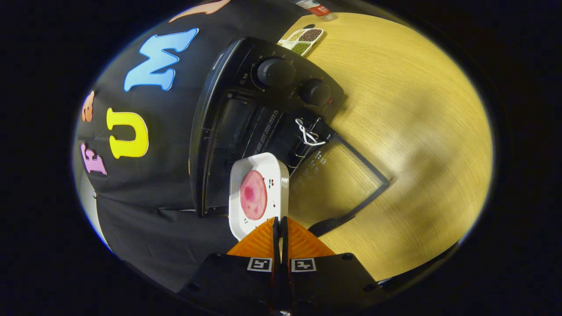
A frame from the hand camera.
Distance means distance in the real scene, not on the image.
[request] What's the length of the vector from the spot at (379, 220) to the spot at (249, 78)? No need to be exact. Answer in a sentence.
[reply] As the crow flies, the spot at (379, 220) to the spot at (249, 78) is 24 cm.
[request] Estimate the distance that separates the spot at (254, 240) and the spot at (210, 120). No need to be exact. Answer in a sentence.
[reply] The actual distance between the spot at (254, 240) and the spot at (210, 120) is close to 13 cm.
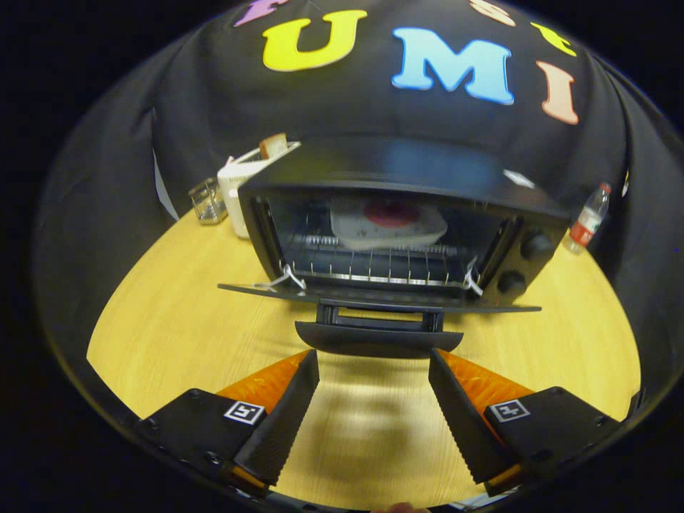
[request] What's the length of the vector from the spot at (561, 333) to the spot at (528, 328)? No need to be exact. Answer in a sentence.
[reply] As the crow flies, the spot at (561, 333) to the spot at (528, 328) is 6 cm.
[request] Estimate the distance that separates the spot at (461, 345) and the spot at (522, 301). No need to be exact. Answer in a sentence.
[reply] The actual distance between the spot at (461, 345) and the spot at (522, 301) is close to 13 cm.
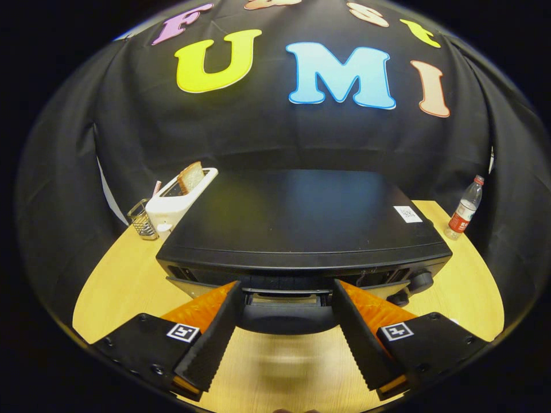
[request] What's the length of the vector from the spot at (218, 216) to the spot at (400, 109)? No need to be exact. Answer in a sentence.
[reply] As the crow flies, the spot at (218, 216) to the spot at (400, 109) is 59 cm.
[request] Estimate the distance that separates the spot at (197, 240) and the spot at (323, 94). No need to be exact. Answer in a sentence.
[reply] The actual distance between the spot at (197, 240) and the spot at (323, 94) is close to 49 cm.
